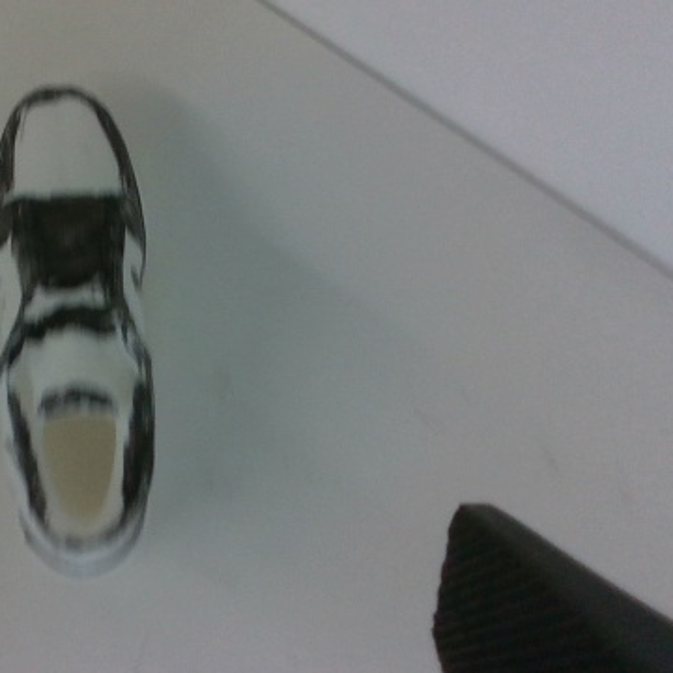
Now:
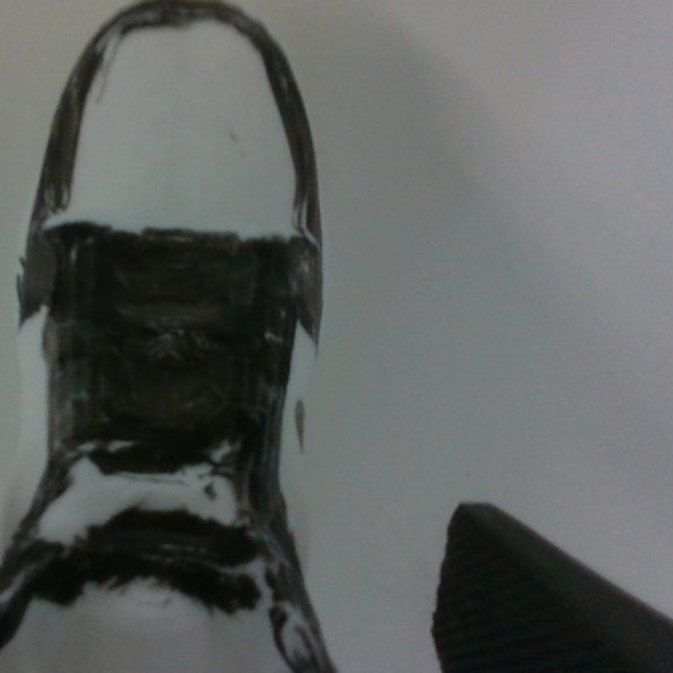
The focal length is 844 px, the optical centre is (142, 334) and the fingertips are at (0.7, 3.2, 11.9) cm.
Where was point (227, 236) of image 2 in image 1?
[88, 197]
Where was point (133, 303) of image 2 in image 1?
[51, 228]
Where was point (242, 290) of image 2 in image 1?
[98, 218]
